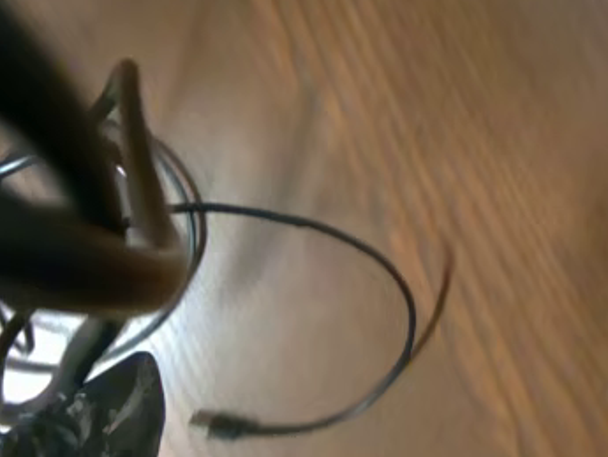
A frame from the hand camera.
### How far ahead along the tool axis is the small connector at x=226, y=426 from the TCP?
Approximately 190 millimetres.

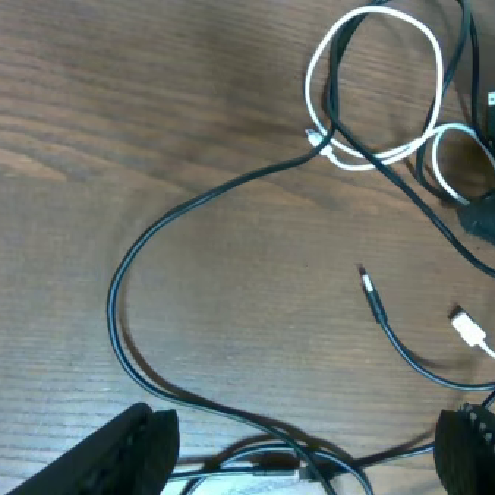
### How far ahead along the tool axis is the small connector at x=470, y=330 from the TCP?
Approximately 223 millimetres.

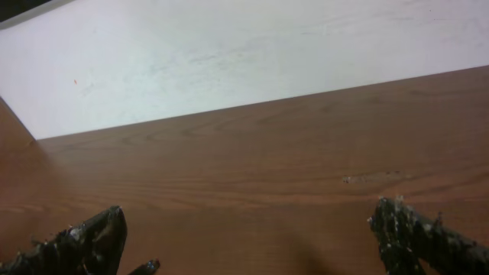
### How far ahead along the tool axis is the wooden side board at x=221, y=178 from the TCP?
Approximately 263 millimetres.

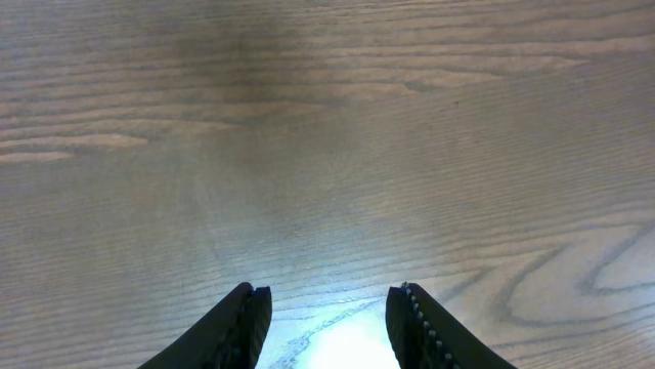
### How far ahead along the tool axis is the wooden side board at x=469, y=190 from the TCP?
Approximately 217 millimetres.

